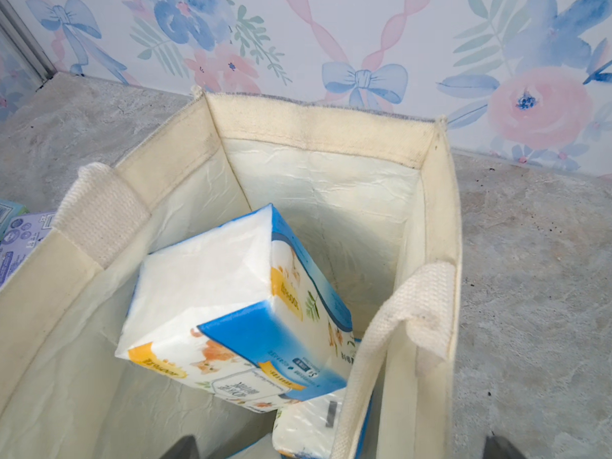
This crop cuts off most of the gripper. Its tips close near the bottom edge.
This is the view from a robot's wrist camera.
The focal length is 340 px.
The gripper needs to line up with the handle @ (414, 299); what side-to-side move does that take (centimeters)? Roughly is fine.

Just about 3 centimeters to the right.

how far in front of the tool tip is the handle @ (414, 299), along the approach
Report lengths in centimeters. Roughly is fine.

It's 6 centimeters.

